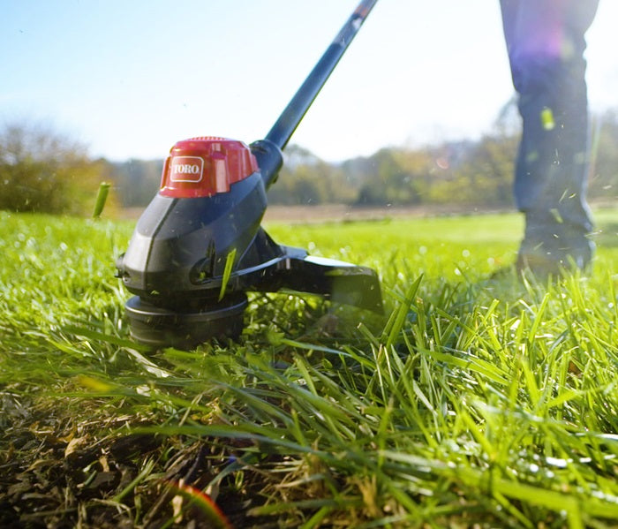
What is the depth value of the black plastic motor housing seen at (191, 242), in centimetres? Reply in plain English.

73.6 cm or so.

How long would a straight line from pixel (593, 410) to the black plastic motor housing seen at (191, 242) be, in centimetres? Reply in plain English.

I get 34.9 cm.

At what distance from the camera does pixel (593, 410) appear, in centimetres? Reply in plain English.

It's roughly 62.6 cm from the lens.

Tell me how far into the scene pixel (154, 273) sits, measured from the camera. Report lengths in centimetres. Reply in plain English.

Maybe 73.5 cm.

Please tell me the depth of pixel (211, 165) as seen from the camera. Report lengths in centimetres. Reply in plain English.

76.0 cm.

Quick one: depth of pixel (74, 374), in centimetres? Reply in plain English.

Close to 73.6 cm.

